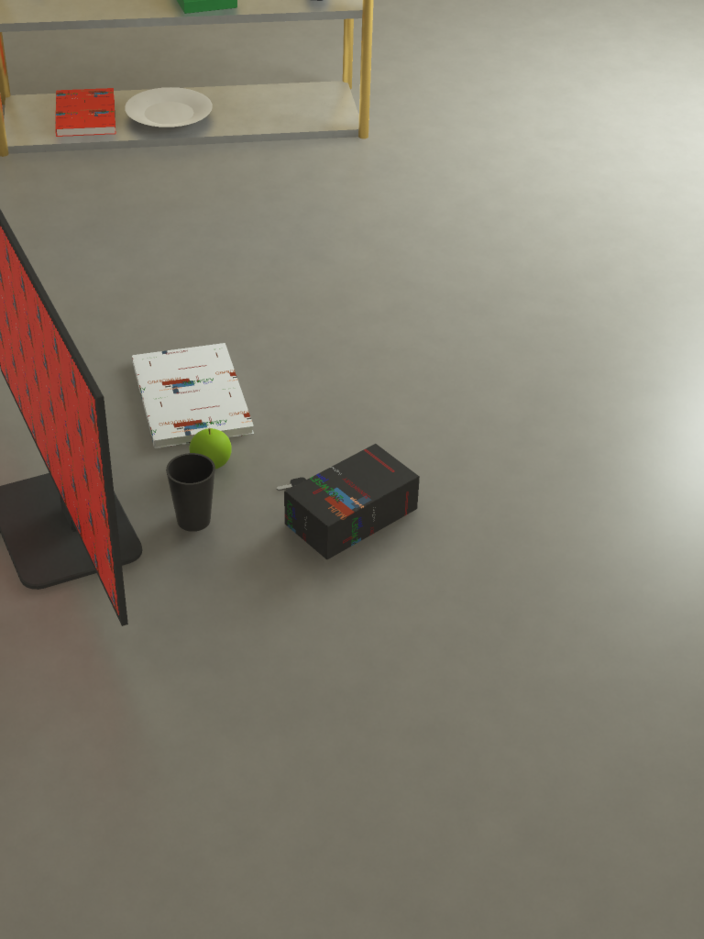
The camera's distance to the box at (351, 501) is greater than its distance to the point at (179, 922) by 0.4 metres.
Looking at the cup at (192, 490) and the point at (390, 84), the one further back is the point at (390, 84).
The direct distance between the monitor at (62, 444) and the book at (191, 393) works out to 0.4 metres.
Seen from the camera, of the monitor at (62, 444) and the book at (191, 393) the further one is the book.
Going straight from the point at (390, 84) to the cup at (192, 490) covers 1.5 metres.
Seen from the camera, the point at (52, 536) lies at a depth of 2.0 metres.
